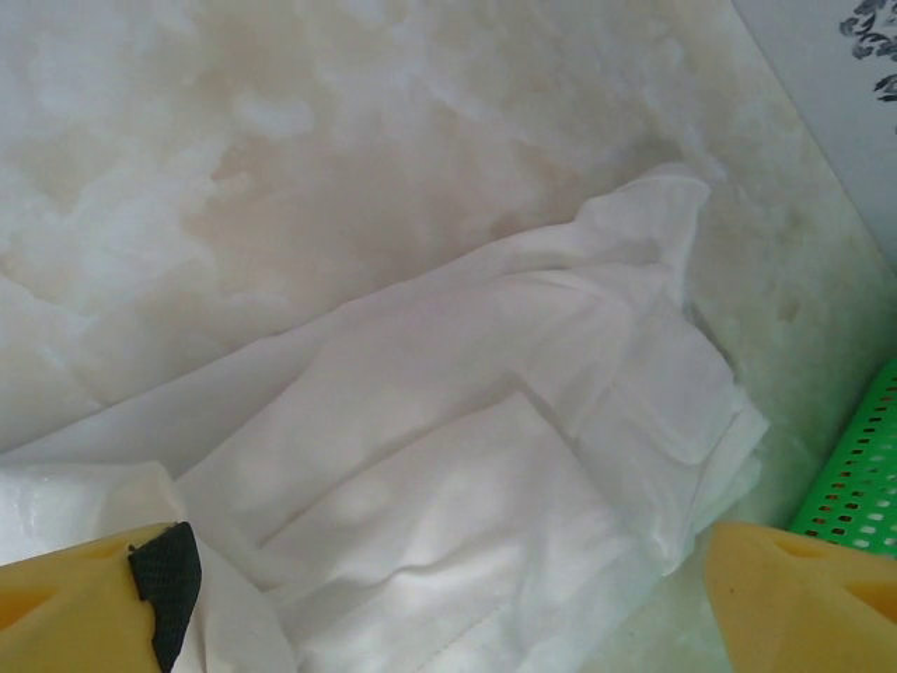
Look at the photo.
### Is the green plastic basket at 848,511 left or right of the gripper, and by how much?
Right 19 cm

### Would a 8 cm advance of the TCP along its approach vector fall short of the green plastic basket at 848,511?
Yes

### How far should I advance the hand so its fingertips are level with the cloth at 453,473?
9 cm

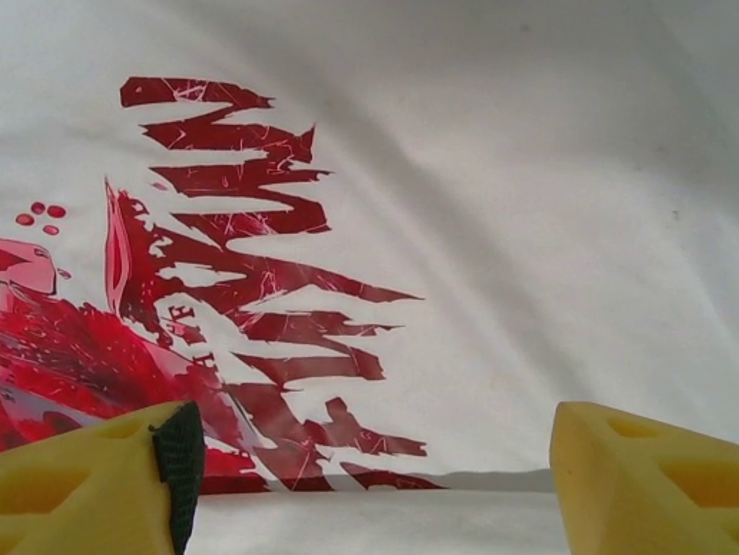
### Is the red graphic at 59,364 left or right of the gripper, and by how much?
Left 12 cm

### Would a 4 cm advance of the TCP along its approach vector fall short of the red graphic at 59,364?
Yes

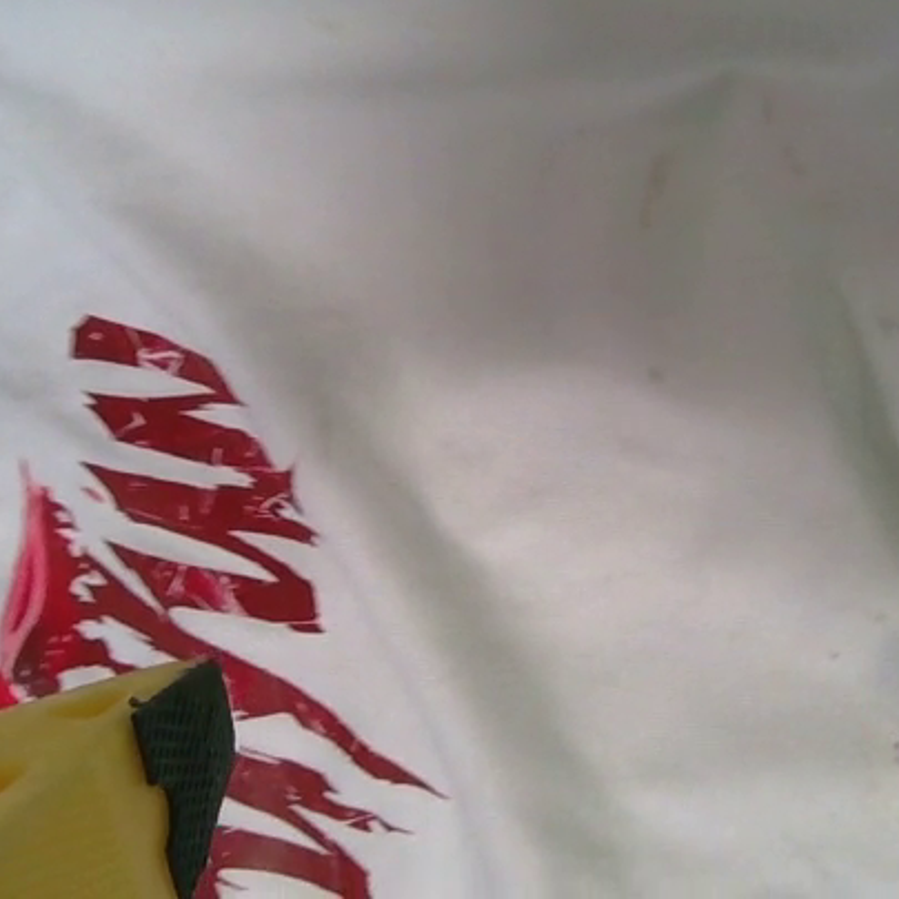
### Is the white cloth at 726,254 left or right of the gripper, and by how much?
Right 2 cm

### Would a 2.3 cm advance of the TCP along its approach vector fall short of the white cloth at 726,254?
Yes

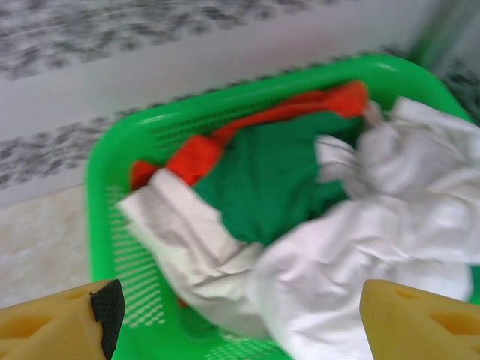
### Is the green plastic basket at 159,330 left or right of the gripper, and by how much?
Left 8 cm

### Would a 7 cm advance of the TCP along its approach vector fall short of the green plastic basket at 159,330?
Yes

